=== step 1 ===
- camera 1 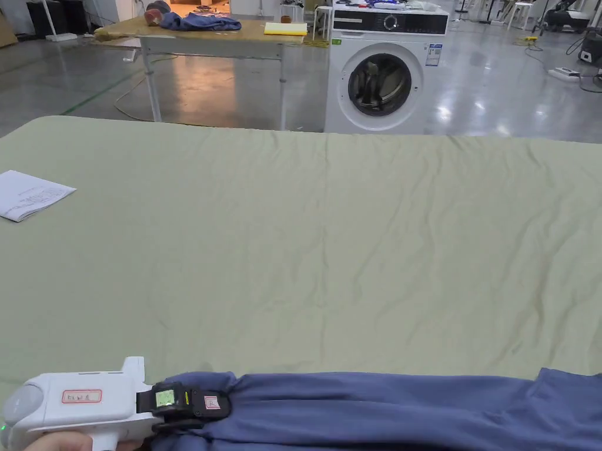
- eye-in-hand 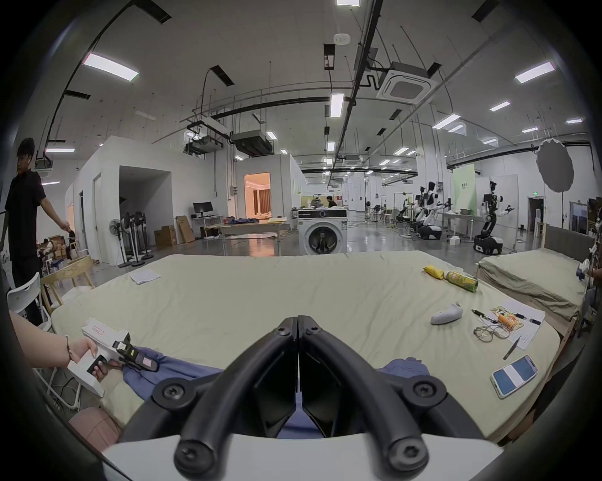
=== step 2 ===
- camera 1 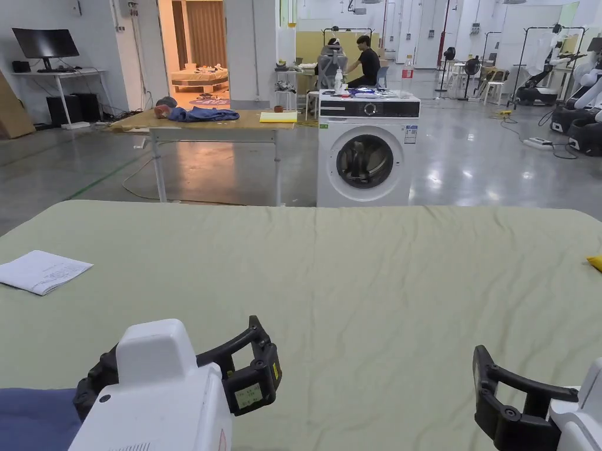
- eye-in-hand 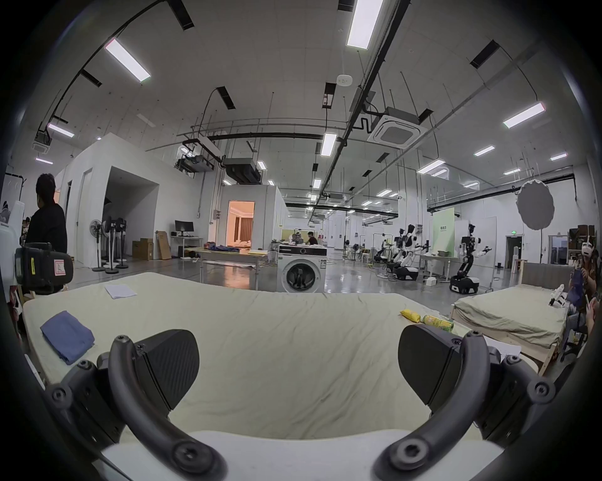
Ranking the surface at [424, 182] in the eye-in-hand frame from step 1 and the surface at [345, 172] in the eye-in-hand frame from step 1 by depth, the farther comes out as the surface at [345, 172] in the eye-in-hand frame from step 1.
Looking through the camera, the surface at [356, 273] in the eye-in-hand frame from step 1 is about 0.81 m away.
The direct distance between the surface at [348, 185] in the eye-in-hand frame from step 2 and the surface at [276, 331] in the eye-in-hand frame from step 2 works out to 9.45 m.
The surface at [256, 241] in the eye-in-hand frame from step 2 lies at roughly 6.97 m from the camera.
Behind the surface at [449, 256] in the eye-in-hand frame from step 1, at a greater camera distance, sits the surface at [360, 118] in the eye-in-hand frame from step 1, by 4.26 m.
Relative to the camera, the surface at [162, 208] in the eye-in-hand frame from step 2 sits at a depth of 4.45 m.
